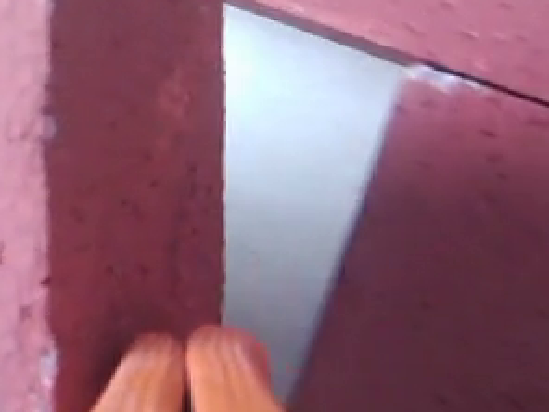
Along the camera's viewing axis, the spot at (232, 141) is 10.3 inches out.
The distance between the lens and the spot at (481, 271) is 7.5 inches.
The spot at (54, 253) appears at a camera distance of 4.2 inches.
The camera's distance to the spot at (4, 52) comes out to 4.1 inches.
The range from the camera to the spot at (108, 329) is 4.5 inches.
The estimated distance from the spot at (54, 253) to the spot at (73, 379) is 0.6 inches.
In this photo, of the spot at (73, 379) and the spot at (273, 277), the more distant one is the spot at (273, 277).
